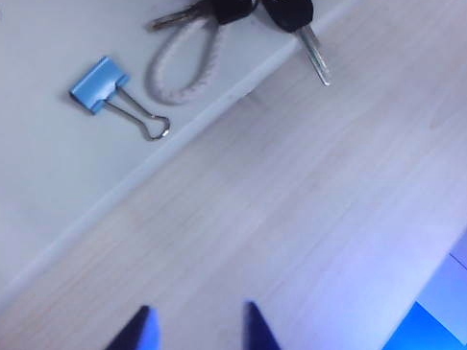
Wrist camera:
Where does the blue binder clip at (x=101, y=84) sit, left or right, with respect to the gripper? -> Left, no doubt.
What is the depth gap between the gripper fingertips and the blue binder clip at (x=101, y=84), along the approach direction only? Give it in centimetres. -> About 13.2 centimetres.
